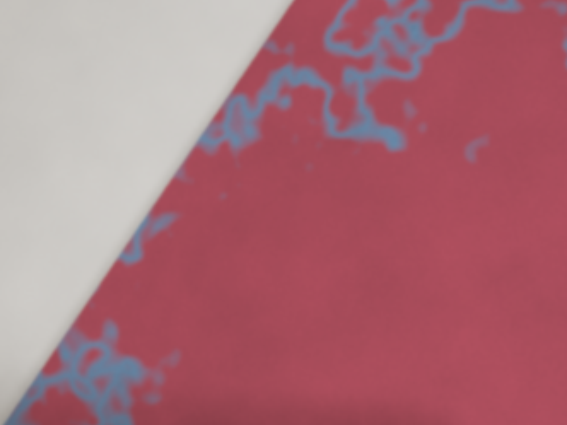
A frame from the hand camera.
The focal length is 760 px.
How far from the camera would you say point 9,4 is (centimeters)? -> 26.8 centimeters
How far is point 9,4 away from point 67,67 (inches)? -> 1.5 inches
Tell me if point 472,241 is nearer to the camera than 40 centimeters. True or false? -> true
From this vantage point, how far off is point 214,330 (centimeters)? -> 20.5 centimeters
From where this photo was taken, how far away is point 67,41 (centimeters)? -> 25.5 centimeters
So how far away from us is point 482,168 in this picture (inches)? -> 7.7 inches
